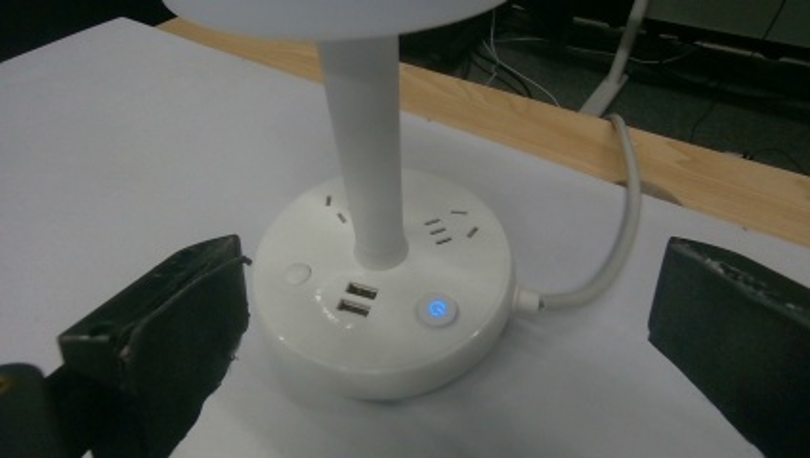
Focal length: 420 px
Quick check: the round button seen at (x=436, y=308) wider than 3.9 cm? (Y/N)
N
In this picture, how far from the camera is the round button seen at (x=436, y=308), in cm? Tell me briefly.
The distance from the camera to the round button seen at (x=436, y=308) is 16.4 cm.
